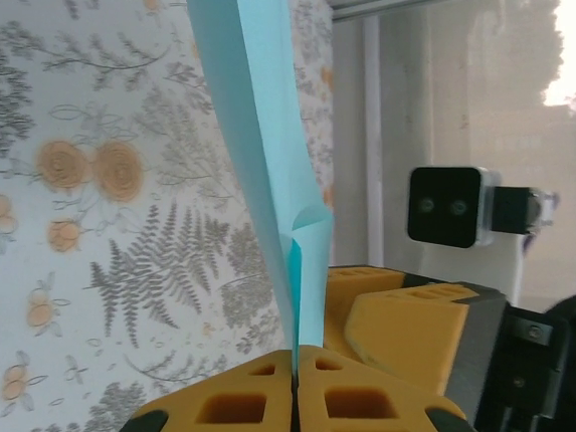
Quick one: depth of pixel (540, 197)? Somewhere near 0.195 m.
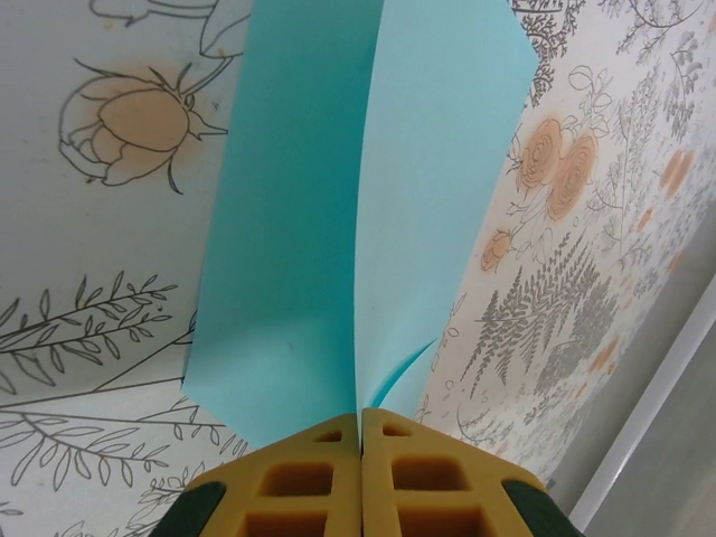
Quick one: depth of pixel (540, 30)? Somewhere near 0.131 m.
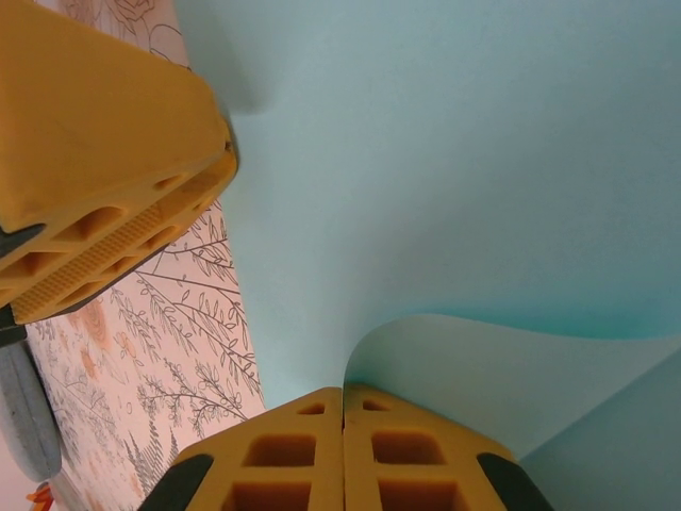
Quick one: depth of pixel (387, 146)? Somewhere near 0.070 m.
